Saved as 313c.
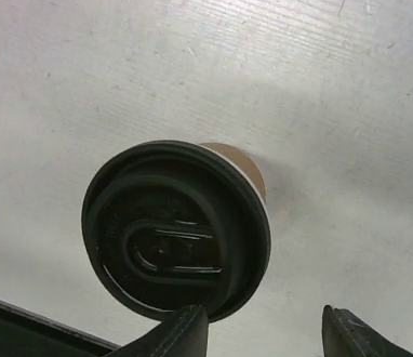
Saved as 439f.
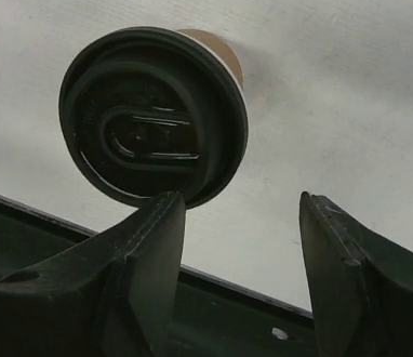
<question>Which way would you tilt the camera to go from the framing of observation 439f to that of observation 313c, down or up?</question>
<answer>up</answer>
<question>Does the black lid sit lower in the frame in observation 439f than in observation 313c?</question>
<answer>no</answer>
